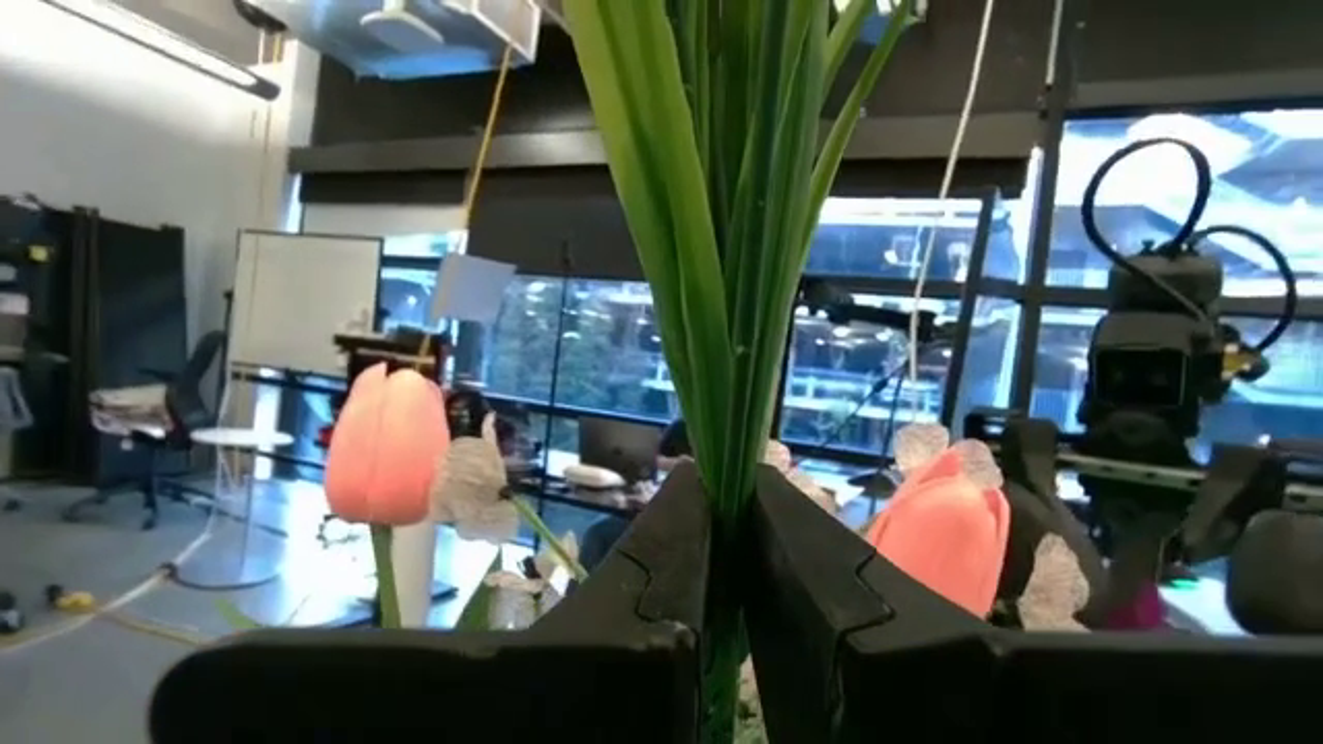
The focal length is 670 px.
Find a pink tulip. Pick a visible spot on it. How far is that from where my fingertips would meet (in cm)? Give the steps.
Where the fingertips would meet: at (729, 496), depth: about 11.0 cm
Pink tulip: at (393, 435), depth: about 19.1 cm
Ahead = object depth - fingertip depth = 19.1 - 11.0 = 8.1 cm
Right of the fingertips: about -8.8 cm
Down from the fingertips: about -0.3 cm
Total distance = sqrt(ahead^2 + right^2 + down^2) = sqrt(8.1^2 + (-8.8)^2 + (-0.3)^2) = 12.0 cm
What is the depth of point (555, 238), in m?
3.762
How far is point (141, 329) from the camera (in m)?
3.827
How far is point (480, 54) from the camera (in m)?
3.508
